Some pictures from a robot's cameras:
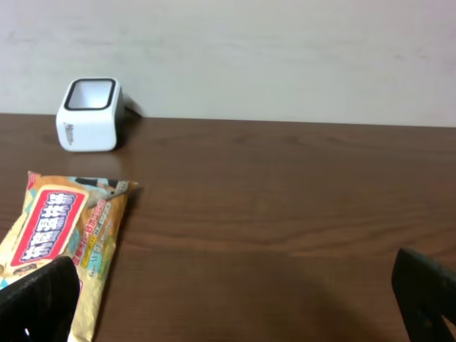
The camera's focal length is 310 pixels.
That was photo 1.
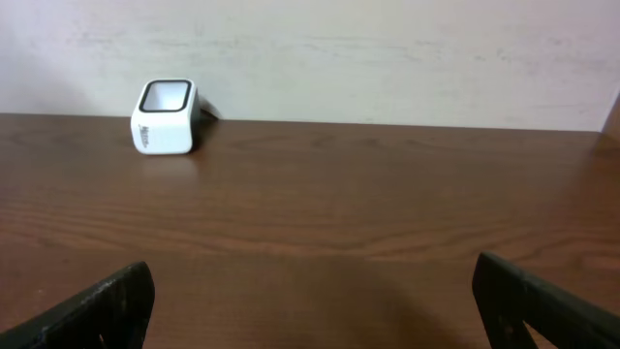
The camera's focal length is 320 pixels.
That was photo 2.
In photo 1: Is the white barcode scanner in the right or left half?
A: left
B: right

A

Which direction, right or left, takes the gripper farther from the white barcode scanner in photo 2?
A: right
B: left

A

